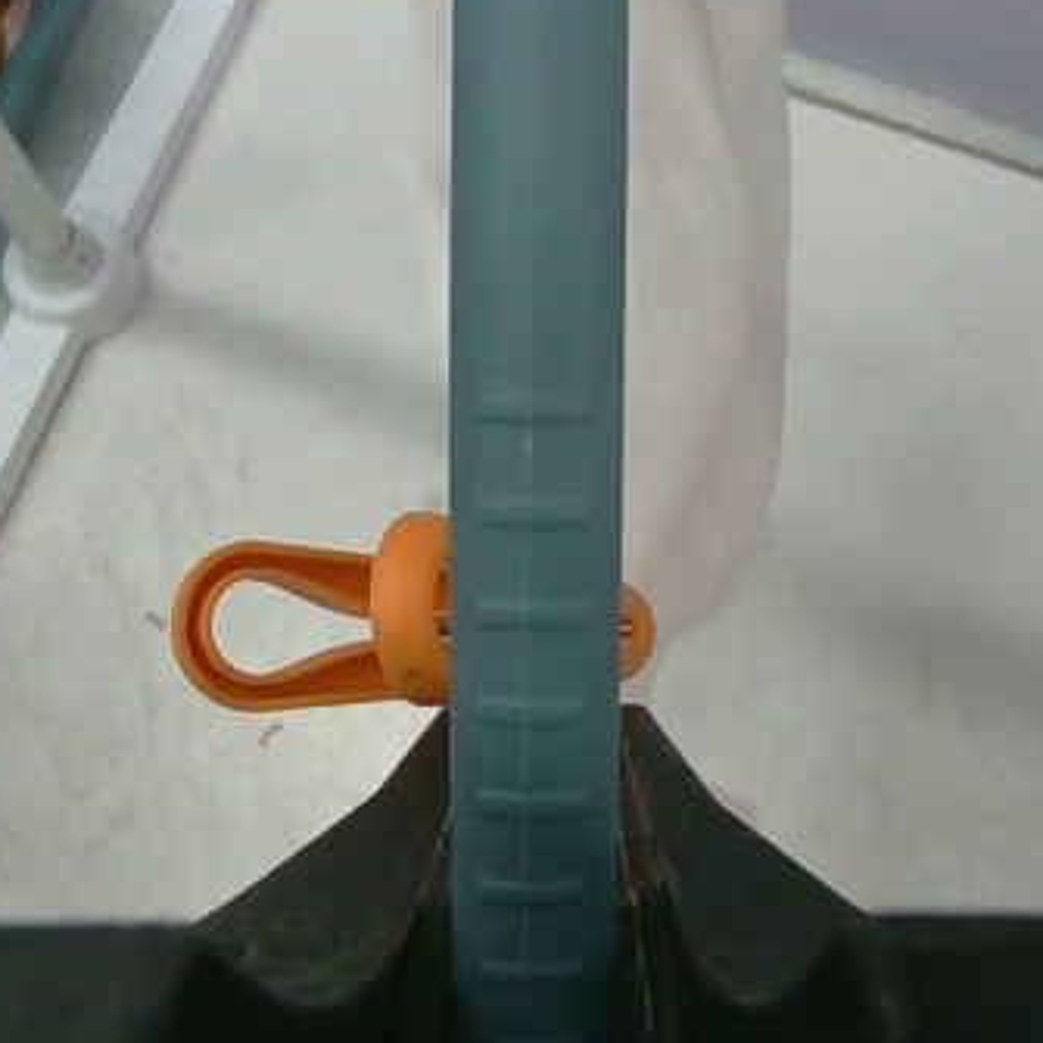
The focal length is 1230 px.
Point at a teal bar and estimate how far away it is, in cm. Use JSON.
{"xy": [533, 375], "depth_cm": 7.5}
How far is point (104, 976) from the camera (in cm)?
3.3
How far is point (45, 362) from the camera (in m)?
0.54
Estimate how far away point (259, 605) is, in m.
0.52
